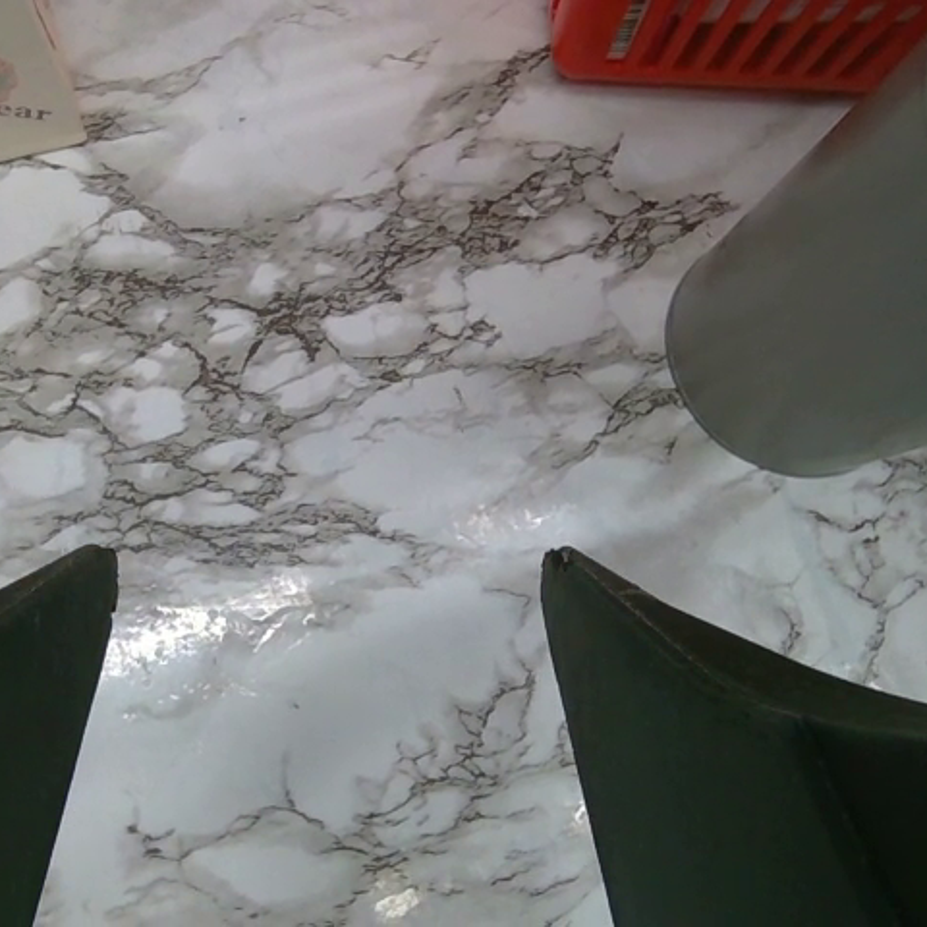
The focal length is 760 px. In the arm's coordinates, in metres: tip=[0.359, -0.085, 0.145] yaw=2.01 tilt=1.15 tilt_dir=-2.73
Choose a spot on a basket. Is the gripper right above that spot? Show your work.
Basket: at (837, 47)
Going straight down, the gripper lands at: (322, 623)
Offset right in the picture ≈ 0.201 m
Offset up in the picture ≈ 0.218 m
Picture right, in the arm's axes = (cos(yaw), sin(yaw)) = (cos(2.01), sin(2.01)) = (-0.425, 0.905)
Picture up, in the arm's axes = (-sin(yaw), cos(yaw)) = (-0.905, -0.425)
Move = offset right * picture right + offset up * picture up = 0.201 * (-0.425, 0.905) + 0.218 * (-0.905, -0.425) = (-0.283, 0.089) m
New position = tip + move = (0.359, -0.085) + (-0.283, 0.089) = (0.076, 0.004) m
Length of the move = sqrt((-0.283)^2 + 0.089^2) = 0.297 m
Lined up (within 0.02 m)? 0.297 >= 0.02, so no
